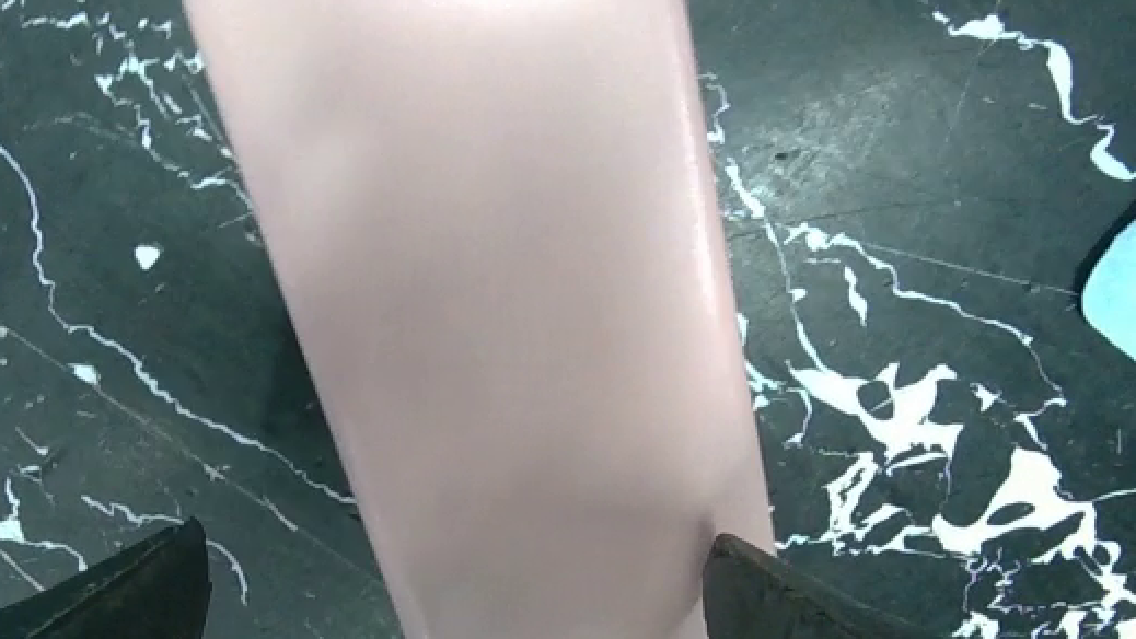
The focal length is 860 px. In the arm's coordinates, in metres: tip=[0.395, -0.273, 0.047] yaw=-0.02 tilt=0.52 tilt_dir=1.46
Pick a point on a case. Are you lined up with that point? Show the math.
Case: pixel (495, 327)
Going straight down, the gripper lands at: (444, 547)
Error right in the picture ~ 0.008 m
Error up in the picture ~ 0.039 m
Picture right, in the arm's axes = (cos(yaw), sin(yaw)) = (cos(-0.02), sin(-0.02)) = (1.000, -0.020)
Picture up, in the arm's axes = (-sin(yaw), cos(yaw)) = (0.020, 1.000)
Move = error right * picture right + error up * picture up = 0.008 * (1.000, -0.020) + 0.039 * (0.020, 1.000) = (0.009, 0.039) m
Target = tip + move = (0.395, -0.273) + (0.009, 0.039) = (0.404, -0.234) m
Distance to move = sqrt(0.009**2 + 0.039**2) = 0.040 m
Lined up (within 0.02 m)? 0.040 >= 0.02, so no
